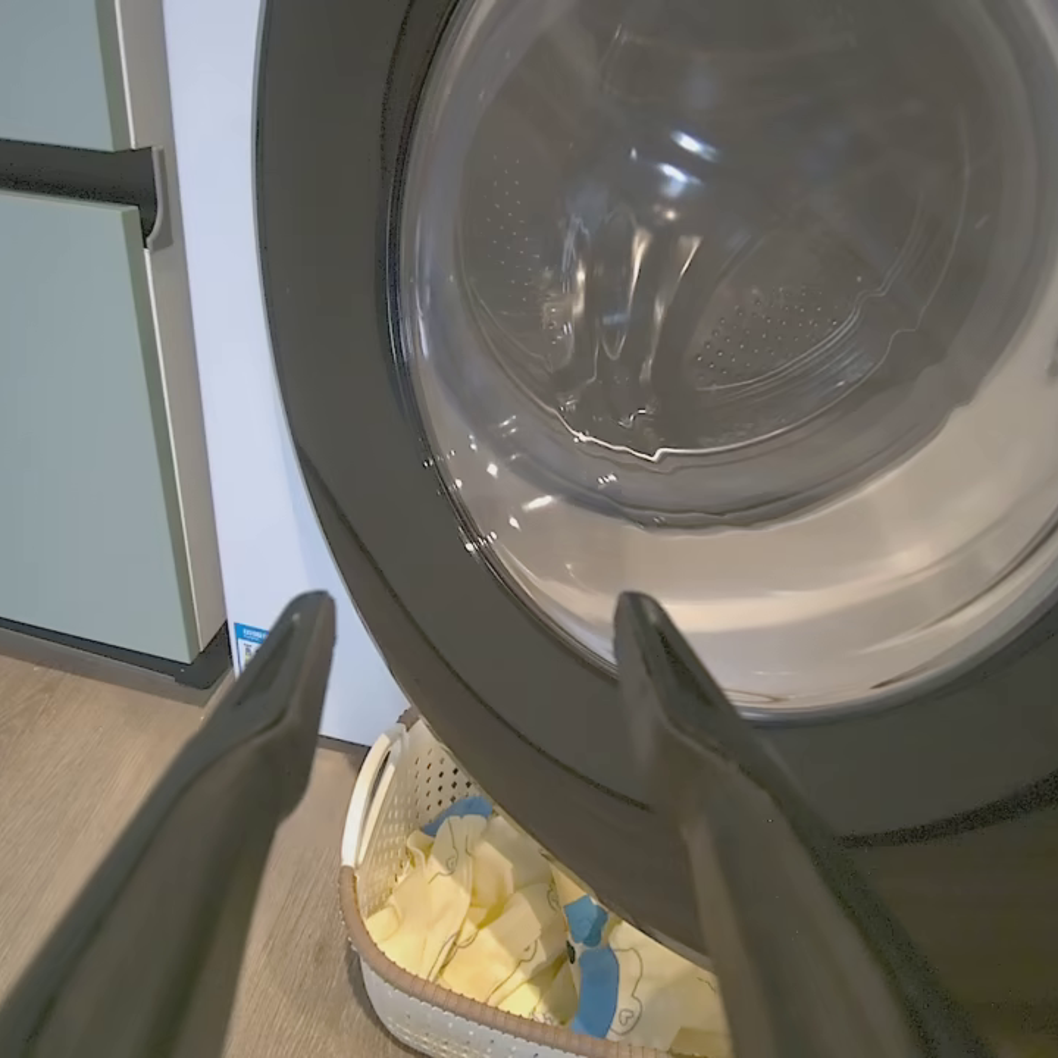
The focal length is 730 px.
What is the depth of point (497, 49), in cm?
33.9
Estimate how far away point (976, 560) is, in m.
0.423
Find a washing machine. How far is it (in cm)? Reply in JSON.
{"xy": [836, 321], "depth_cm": 38.2}
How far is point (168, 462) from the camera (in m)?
0.514
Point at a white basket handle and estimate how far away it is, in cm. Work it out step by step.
Location: (385, 747)
Opposite edges: (342, 863), (391, 726)
Apparent size = sqrt((391 - 342)^2 + (863 - 726)^2) = 145 px
Physical size ≈ 9.7 cm
Distance = focal length * physical size / apparent size = 730 * 9.7 / 145 = 48.8 cm
